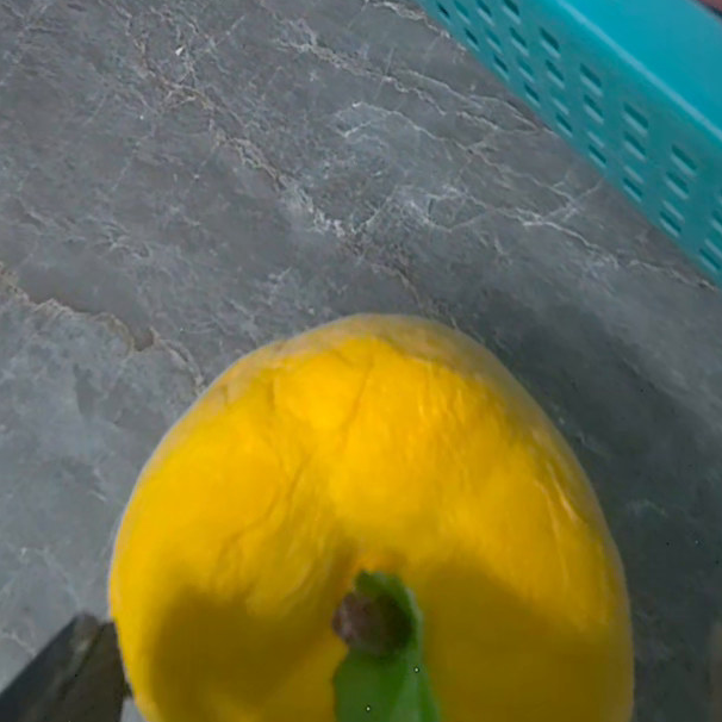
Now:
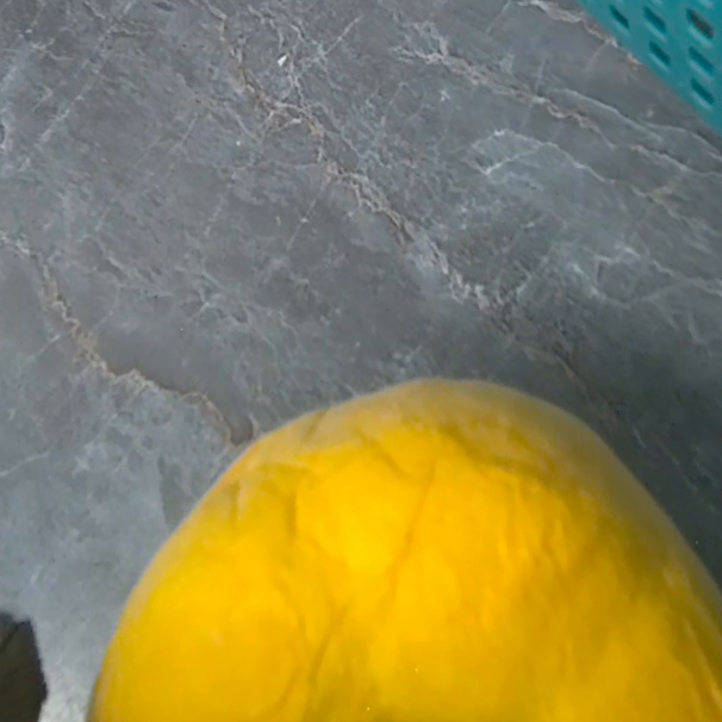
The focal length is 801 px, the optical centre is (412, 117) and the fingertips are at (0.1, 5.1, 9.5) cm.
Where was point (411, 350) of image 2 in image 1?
[282, 271]
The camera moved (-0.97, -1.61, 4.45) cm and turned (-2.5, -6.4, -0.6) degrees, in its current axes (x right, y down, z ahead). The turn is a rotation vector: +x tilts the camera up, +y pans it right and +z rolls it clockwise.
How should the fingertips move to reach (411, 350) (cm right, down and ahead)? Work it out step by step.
In image 1: (282, 271)
Lens distortion: small
With the camera's turn undone = (282, 271) rotated by (2.5, 6.4, 0.6) degrees = (372, 233)
Disparity in y = 233 − 350 = -117 px
Pixels from centre = 233 − 117 = 116 px
Depth = (focal length × move down − pixels from centre × move ahead) / disparity = (801 × (-1.61) − 116 × 4.45) / (-117) = (-1289.61 − 516.2) / (-117) = -1805.81 / (-117) = 15.4 cm
Right of the camera ≈ 0.0 cm
Down from the camera ≈ 4.2 cm
Offset = (right, down, depth) − fingertips = (0.0, 4.2, 15.4) − (0.1, 5.1, 9.5) = (-0.1, -0.9, 5.9) cm
If I closed now, would that point be between the fingertips? no
